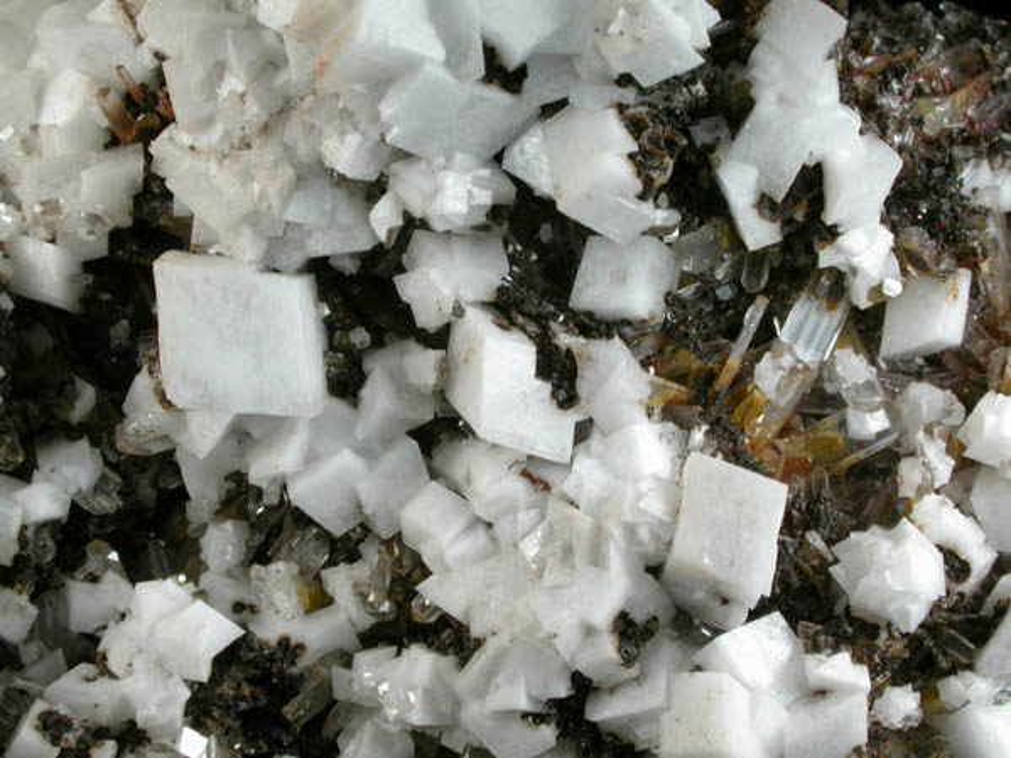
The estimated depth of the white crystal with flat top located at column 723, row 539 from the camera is 10.0 centimeters.
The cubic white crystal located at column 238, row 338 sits 10.3 centimeters from the camera.
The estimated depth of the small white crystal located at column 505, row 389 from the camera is 10.3 centimeters.
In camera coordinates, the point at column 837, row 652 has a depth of 10.0 centimeters.
